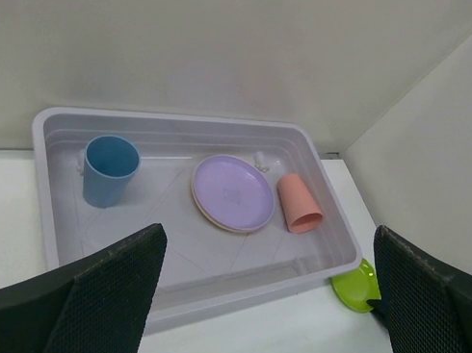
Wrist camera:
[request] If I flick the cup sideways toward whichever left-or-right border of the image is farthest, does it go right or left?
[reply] Right.
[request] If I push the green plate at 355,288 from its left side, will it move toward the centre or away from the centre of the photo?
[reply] Away from the centre.
